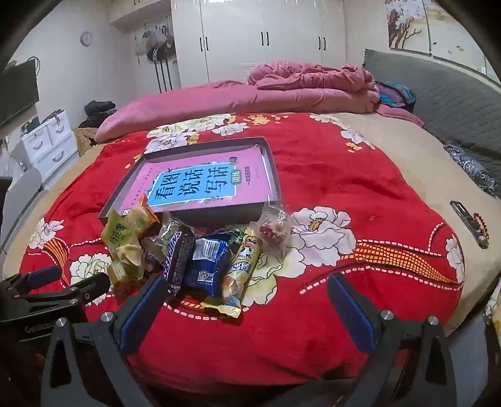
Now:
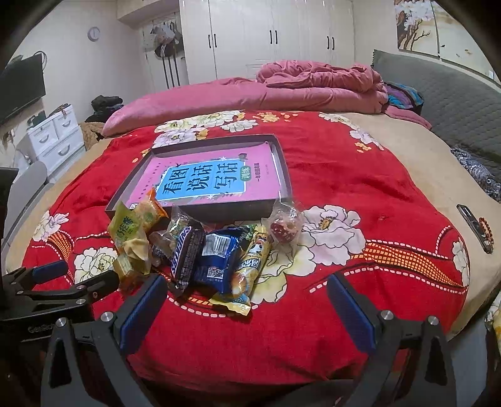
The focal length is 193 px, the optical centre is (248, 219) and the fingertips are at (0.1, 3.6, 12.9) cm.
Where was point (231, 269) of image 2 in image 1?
[221, 272]
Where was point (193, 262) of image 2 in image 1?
[184, 266]
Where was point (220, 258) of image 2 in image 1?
[210, 262]
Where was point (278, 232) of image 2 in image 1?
[267, 235]
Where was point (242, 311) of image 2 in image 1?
[233, 314]
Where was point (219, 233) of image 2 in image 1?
[208, 237]
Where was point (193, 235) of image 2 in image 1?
[183, 240]
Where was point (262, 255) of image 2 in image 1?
[252, 257]
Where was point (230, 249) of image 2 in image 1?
[219, 252]
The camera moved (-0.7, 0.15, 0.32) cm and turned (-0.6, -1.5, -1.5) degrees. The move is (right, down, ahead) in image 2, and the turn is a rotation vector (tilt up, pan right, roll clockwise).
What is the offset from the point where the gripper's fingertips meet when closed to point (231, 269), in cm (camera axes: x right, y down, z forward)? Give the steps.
Match in image 1: (221, 272)
Lens distortion: small
Corrected for the turn = (221, 272) rotated by (0.6, 1.5, 1.5) degrees = (225, 269)
Parallax in x = 225 - 231 = -6 px, too small to triangulate
Depth by eye ~ 17.7 cm
Right of the camera = (x - centre x) * depth / focal length = (231 - 248) * 17.7 / 193 = -1.6 cm
Down from the camera = (y - centre y) * depth / focal length = (269 - 219) * 17.7 / 193 = 4.6 cm
Offset = (right, down, depth) - fingertips = (-1.6, 4.6, 17.7) - (0.1, 3.6, 12.9) = (-1.7, 1.0, 4.8) cm
Between the fingers? no
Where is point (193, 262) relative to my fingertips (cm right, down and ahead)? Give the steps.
Match in image 1: (184, 266)
Lens distortion: small
Corrected for the turn = (184, 266) rotated by (0.6, 1.5, 1.5) degrees = (189, 262)
Parallax in x = 189 - 193 = -4 px, too small to triangulate
Depth by eye ~ 18.8 cm
Right of the camera ~ -5.6 cm
Down from the camera ~ 4.4 cm
Offset = (right, down, depth) - fingertips = (-5.6, 4.4, 18.8) - (0.1, 3.6, 12.9) = (-5.7, 0.8, 5.9) cm
Between the fingers? no
